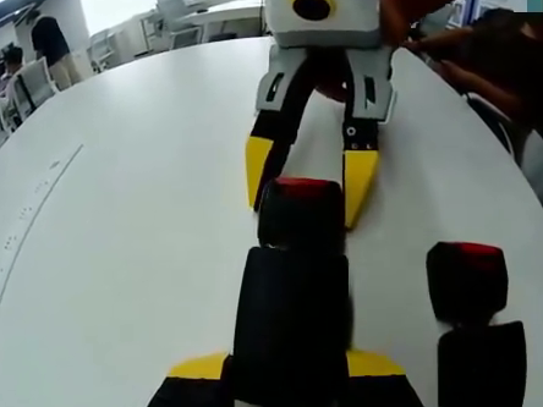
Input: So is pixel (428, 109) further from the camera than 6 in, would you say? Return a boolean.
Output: true
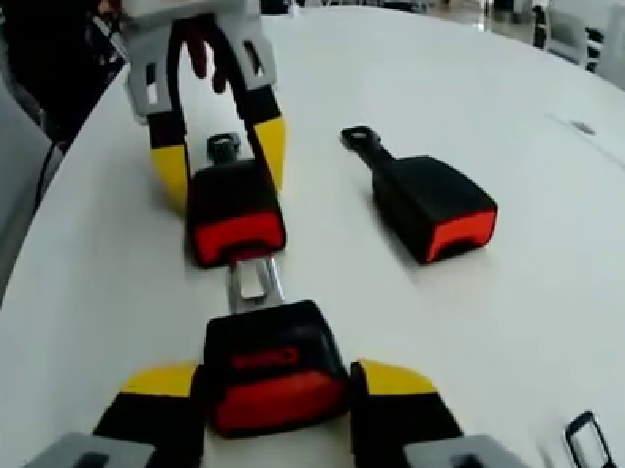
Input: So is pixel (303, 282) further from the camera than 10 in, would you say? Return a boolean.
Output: false
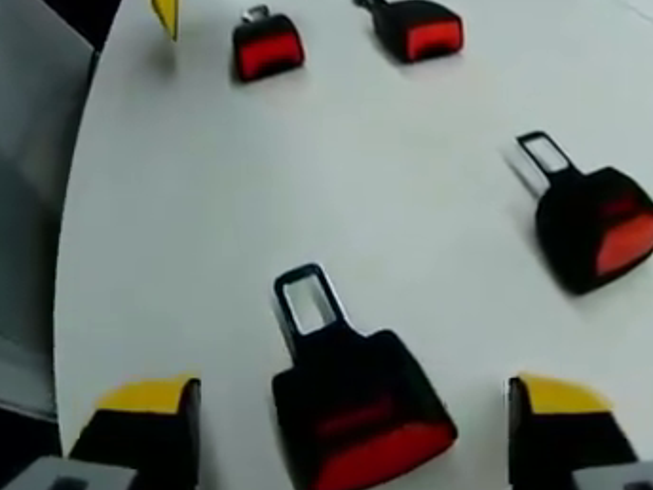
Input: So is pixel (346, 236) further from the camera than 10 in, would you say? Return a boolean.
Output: false
